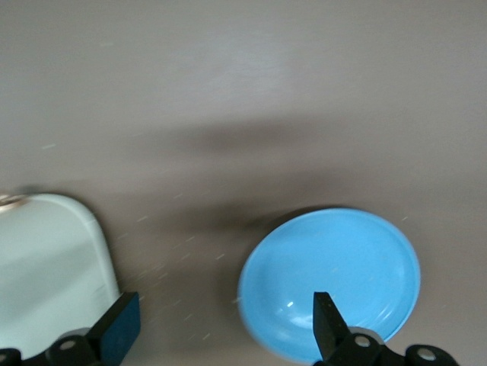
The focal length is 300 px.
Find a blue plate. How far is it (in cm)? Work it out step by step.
Location: (347, 253)
Edge pixels: (240, 308), (415, 256)
Size in the image = √((415 − 240)² + (308 − 256)²) = 183 px
Real size ≈ 20.0 cm
Distance = focal length × real size / size in the image = 300 × 20.0 / 183 = 32.8 cm
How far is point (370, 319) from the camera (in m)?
0.355
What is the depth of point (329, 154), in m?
0.308
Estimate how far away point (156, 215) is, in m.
0.326
